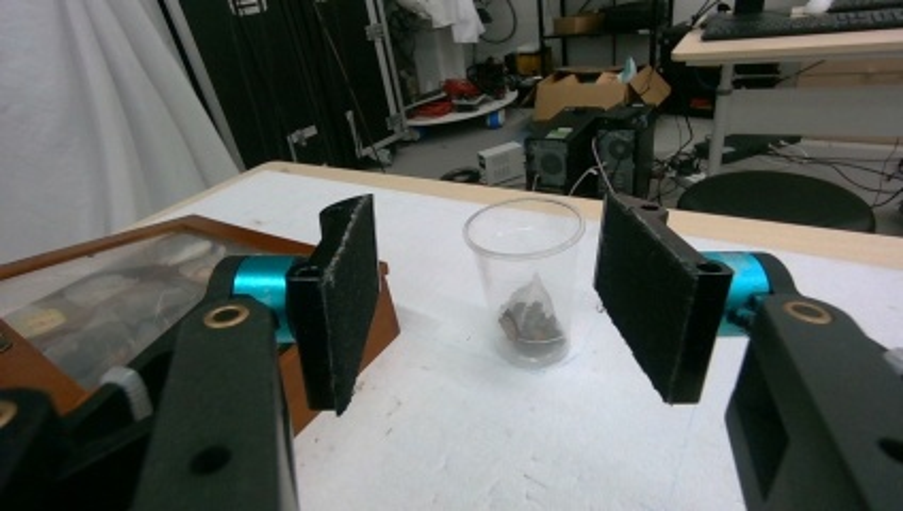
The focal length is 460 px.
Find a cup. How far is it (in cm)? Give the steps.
Location: (524, 231)
Edge pixels: (524, 199), (524, 365)
Apparent size = 365 − 199 = 166 px
Real size ≈ 10.7 cm
Distance from the camera = focal length × real size ÷ apparent size = 460 × 10.7 ÷ 166 = 29.7 cm
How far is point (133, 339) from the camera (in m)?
0.305
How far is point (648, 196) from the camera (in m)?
1.891
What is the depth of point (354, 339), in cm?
9.2
